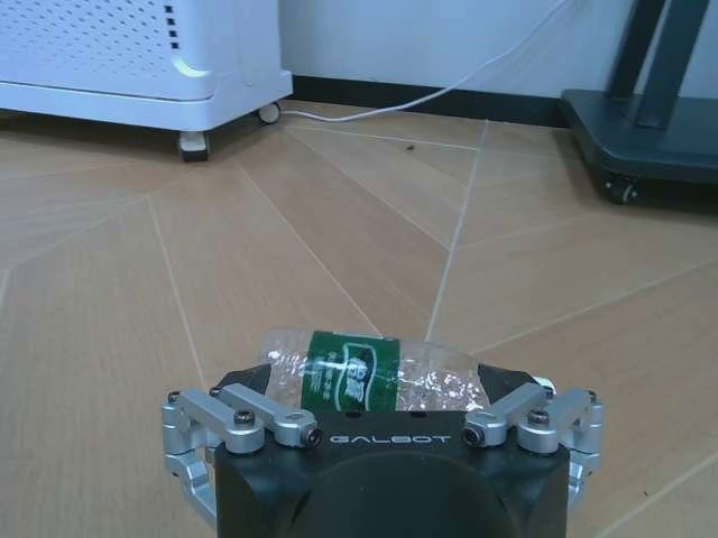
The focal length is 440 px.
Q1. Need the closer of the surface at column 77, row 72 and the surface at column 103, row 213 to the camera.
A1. the surface at column 103, row 213

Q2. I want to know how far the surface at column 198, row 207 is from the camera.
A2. 56.1 centimetres

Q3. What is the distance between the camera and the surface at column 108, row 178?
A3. 63.1 centimetres

